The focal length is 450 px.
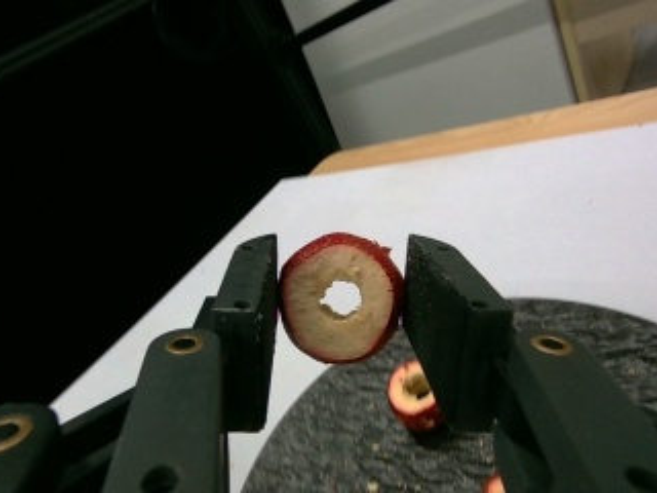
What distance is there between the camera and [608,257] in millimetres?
243

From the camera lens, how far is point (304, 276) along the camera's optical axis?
8.7 centimetres

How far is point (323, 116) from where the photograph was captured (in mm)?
1494

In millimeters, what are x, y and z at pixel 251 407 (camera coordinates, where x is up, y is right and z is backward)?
(-26, -13, -72)

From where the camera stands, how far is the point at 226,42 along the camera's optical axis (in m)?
1.388

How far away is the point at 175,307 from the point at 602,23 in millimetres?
1334

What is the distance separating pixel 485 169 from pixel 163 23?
1.222 meters

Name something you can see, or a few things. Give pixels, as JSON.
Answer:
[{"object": "fruit ring", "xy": [341, 298]}]

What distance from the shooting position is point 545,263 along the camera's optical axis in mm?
261

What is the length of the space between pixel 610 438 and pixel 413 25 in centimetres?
154.9

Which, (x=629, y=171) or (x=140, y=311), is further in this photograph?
(x=140, y=311)

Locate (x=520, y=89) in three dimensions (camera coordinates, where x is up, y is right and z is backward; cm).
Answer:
(47.5, 57.9, -137.2)

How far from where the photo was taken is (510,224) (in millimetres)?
304

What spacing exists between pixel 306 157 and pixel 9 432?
1539 mm

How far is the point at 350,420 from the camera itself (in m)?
0.222

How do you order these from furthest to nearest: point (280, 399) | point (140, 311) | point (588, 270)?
point (140, 311) > point (280, 399) > point (588, 270)

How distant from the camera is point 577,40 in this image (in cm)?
124.8

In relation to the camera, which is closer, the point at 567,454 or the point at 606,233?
the point at 567,454
